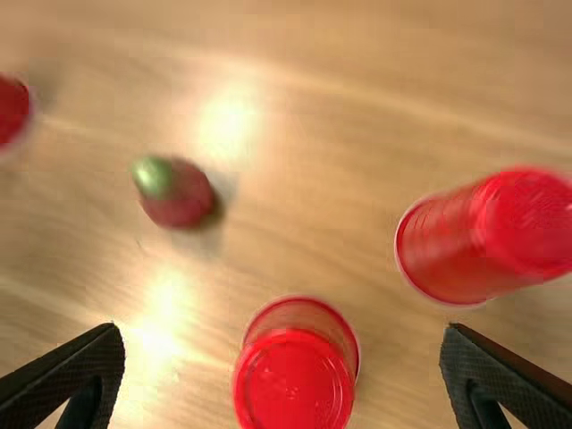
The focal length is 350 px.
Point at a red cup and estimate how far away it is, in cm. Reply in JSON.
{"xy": [475, 243], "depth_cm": 19.3}
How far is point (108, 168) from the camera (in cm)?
34.1
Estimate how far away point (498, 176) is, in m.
0.192
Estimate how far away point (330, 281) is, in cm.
29.7
